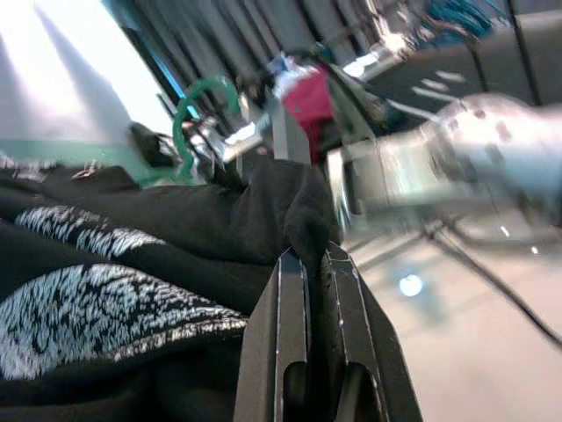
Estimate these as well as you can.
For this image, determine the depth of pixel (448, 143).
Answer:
Maybe 8.6 in.
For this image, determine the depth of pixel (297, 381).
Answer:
Maybe 2.5 in.
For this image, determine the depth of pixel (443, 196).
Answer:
Maybe 8.9 in.
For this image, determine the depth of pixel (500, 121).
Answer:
Maybe 8.1 in.
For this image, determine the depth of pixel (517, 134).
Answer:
Maybe 7.8 in.
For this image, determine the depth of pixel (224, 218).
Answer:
Maybe 6.0 in.
